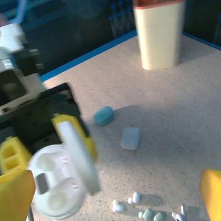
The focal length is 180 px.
Operator: By how much, and which way, is the earbuds at pixel (133, 198) off to the side of the gripper?
A: 3.4 centimeters right
B: 3.4 centimeters left
Robot: A
Operator: Wrist camera view: which way, up or down, to aim the gripper at the earbuds at pixel (133, 198)?
A: down
B: up
Robot: A
Operator: Distance from the jaw tips to the earbuds at pixel (133, 198) along the approach axis?
A: 8.1 centimeters
B: 16.9 centimeters
Robot: B
